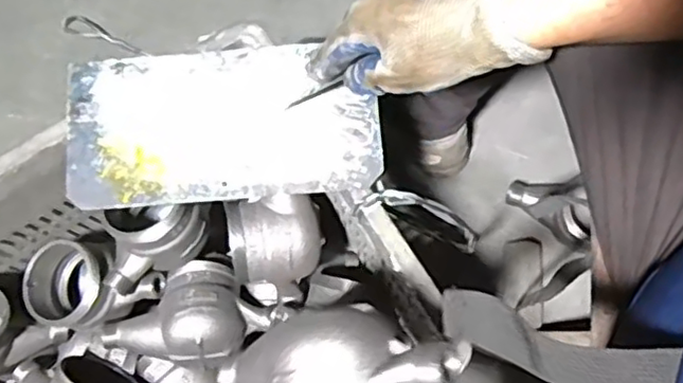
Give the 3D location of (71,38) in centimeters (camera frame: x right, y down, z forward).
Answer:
(-32.6, -18.4, 82.4)

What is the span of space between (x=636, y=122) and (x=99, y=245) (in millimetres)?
475

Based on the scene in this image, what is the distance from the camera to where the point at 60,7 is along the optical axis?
836 mm

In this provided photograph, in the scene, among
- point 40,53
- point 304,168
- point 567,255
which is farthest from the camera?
point 40,53

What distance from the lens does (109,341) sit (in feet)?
2.043

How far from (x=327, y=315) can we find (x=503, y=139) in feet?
1.560

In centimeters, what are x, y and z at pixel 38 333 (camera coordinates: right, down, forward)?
(-28.3, 13.3, 63.4)

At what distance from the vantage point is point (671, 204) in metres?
0.381

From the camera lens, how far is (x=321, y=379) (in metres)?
0.354

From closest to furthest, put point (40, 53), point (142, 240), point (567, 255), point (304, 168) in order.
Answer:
1. point (304, 168)
2. point (142, 240)
3. point (567, 255)
4. point (40, 53)

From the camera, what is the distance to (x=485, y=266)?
2.497ft

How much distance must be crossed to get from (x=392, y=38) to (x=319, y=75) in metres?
0.088

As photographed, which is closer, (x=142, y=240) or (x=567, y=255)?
(x=142, y=240)

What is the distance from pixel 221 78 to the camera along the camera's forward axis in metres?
0.528

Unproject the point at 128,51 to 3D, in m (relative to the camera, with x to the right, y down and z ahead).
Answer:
(-0.257, -0.169, 0.825)

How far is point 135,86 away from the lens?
0.529m

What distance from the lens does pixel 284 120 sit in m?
0.517

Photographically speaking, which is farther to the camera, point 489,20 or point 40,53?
point 40,53

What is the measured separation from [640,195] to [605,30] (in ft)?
0.334

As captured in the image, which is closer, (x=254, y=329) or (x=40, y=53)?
(x=254, y=329)

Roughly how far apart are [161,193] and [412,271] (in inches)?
7.66

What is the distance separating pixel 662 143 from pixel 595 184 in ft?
0.170

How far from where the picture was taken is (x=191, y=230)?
61.5cm
